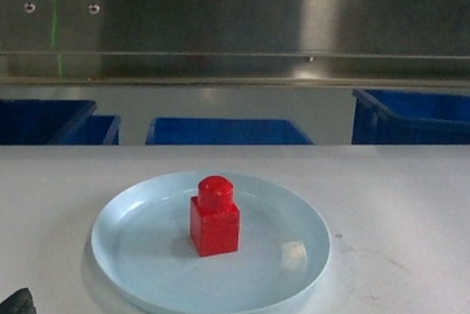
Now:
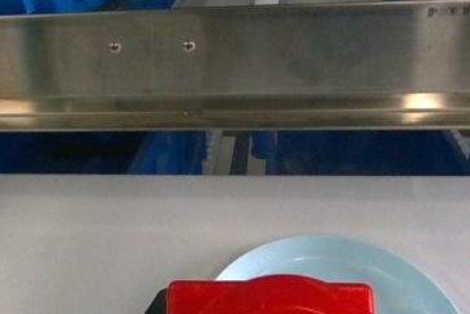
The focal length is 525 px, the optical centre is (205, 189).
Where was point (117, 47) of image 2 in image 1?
[32, 8]
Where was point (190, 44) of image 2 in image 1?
[95, 8]
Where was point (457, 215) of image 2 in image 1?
[317, 166]
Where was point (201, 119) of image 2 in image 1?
[103, 79]
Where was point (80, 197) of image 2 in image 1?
out of view
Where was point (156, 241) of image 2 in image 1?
[62, 186]
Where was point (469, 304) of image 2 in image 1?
[326, 216]
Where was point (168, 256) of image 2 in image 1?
[73, 195]
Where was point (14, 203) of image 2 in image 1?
out of view
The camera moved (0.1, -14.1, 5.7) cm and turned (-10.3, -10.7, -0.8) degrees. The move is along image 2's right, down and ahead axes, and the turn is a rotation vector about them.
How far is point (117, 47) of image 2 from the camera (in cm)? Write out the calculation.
Match in image 1: (32, 8)
Lens distortion: small
Without the rotation = (32, 8) rotated by (10.3, 10.7, 0.8) degrees = (129, -97)
Parallax in y = -97 - 47 = -144 px
Pixels from centre = -97 - 189 = -286 px
Depth = (focal length * move down - pixels from centre * move ahead) / parallax = (525 * (-14.1) - (-286) * 5.7) / (-144) = (-7402.5 - (-1630.2)) / (-144) = -5772.3 / (-144) = 40.1 cm
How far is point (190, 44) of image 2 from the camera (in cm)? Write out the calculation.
Match in image 1: (95, 8)
Lens distortion: small
Without the rotation = (95, 8) rotated by (10.3, 10.7, 0.8) degrees = (193, -102)
Parallax in y = -102 - 44 = -146 px
Pixels from centre = -102 - 189 = -291 px
Depth = (focal length * move down - pixels from centre * move ahead) / parallax = (525 * (-14.1) - (-291) * 5.7) / (-146) = (-7402.5 - (-1658.7)) / (-146) = -5743.8 / (-146) = 39.3 cm
